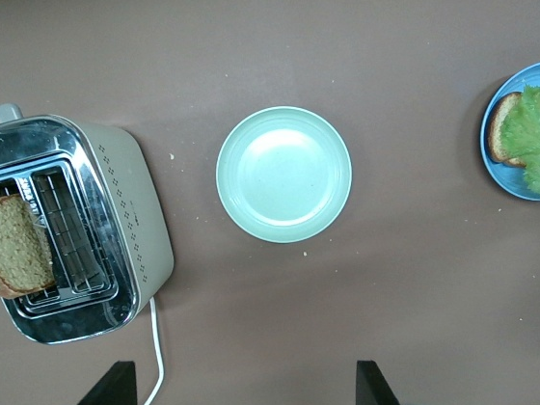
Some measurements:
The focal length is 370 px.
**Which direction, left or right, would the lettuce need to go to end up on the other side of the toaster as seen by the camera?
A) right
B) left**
B

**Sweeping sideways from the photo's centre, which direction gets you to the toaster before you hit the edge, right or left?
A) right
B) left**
B

